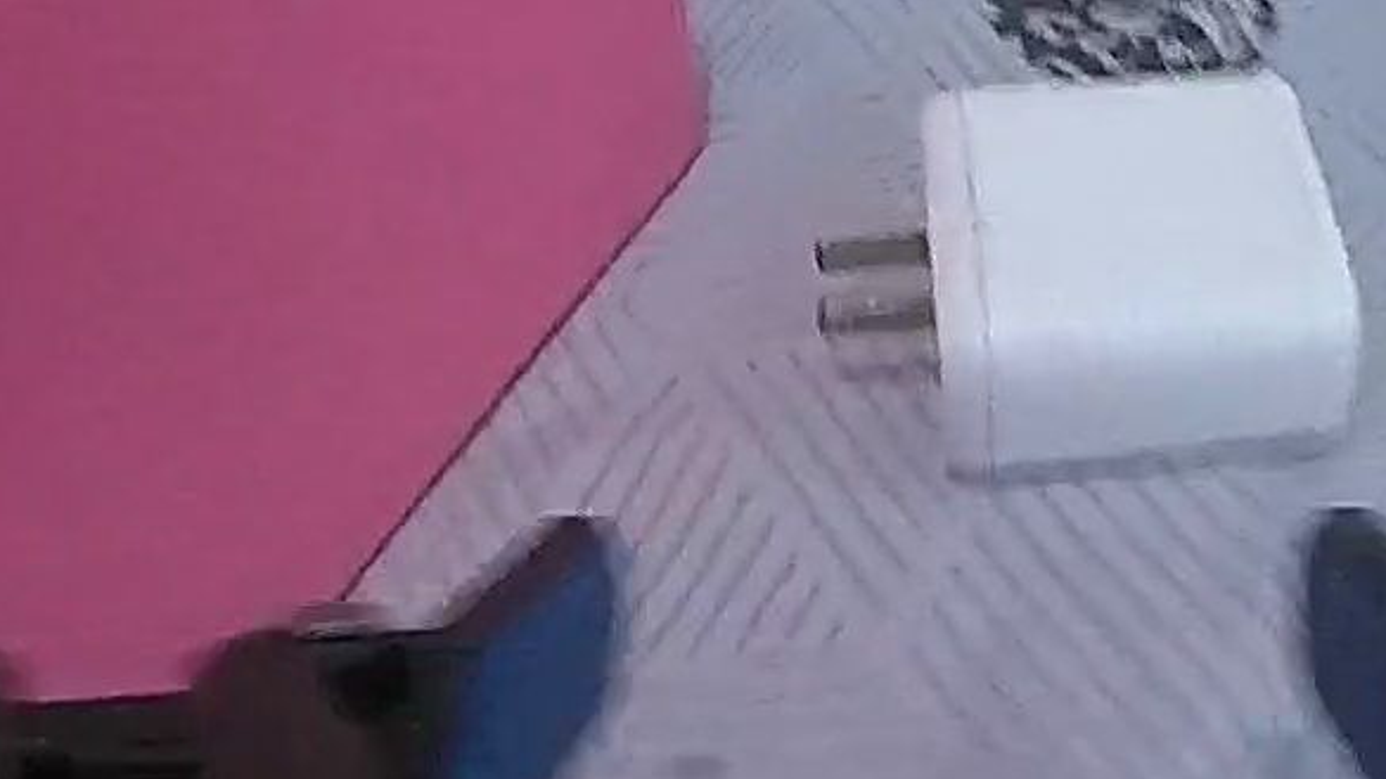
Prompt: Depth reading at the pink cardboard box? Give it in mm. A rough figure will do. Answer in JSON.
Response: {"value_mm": 174}

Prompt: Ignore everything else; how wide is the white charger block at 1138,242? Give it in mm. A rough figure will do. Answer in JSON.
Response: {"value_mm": 55}

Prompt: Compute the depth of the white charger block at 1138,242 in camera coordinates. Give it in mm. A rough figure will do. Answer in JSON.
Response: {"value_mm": 230}

